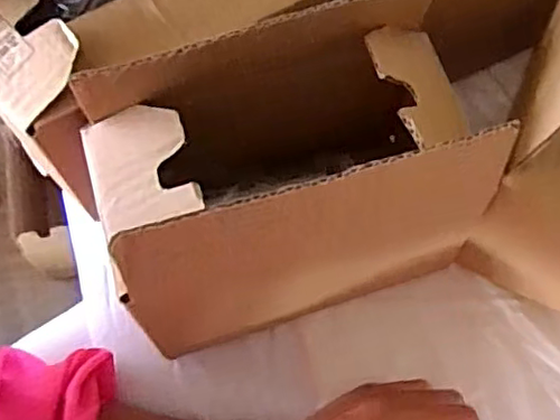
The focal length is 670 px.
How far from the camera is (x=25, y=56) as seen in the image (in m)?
0.337

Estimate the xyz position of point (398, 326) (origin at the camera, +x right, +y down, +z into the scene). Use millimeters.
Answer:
(72, 70, 404)

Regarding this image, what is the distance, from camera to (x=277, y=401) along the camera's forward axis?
0.395 m

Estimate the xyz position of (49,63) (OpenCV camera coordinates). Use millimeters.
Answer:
(-111, -72, 332)

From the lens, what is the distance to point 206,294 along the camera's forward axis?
1.021ft

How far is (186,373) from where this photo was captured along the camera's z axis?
0.401 m

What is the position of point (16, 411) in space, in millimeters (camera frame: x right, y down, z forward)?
(-132, 101, 354)

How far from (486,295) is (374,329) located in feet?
0.246

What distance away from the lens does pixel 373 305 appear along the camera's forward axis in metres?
0.413

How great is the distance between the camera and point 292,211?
28.0cm

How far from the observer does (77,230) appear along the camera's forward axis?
427mm

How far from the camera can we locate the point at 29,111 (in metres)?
0.337

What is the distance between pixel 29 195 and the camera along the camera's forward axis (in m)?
0.988
